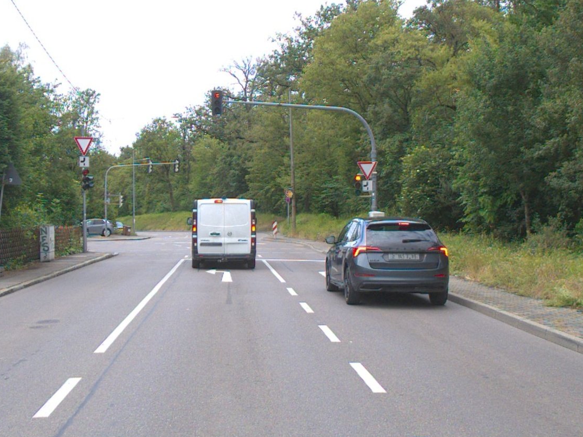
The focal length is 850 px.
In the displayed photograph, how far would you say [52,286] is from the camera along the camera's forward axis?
1942 centimetres

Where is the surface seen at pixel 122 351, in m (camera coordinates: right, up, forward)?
(-1.91, -1.44, 9.52)

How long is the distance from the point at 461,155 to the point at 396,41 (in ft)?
37.7

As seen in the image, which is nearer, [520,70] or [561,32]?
[561,32]

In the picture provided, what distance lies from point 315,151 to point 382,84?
1981 centimetres

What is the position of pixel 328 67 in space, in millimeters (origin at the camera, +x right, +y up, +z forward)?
(2172, 8529, 50328)

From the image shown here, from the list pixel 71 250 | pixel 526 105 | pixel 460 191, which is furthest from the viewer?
pixel 460 191

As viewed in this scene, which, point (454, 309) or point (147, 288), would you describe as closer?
point (454, 309)

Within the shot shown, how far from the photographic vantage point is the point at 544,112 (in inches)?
966

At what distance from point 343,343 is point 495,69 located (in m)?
22.3

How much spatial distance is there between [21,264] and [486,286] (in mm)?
13298

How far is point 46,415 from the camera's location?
650 cm

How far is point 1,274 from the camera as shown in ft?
66.0

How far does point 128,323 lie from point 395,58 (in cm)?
3276

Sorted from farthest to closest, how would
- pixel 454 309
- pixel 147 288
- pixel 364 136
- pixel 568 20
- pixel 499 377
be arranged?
pixel 364 136
pixel 568 20
pixel 147 288
pixel 454 309
pixel 499 377

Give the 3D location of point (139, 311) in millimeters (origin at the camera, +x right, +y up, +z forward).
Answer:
(-2472, -1445, 13690)

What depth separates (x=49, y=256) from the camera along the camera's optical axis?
26.7 meters

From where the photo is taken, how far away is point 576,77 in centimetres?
2334

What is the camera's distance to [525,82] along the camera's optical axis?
98.6ft

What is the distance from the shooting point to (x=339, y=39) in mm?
50914

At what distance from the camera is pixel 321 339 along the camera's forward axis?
1087cm

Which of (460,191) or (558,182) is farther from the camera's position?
(460,191)

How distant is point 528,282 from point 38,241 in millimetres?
14617
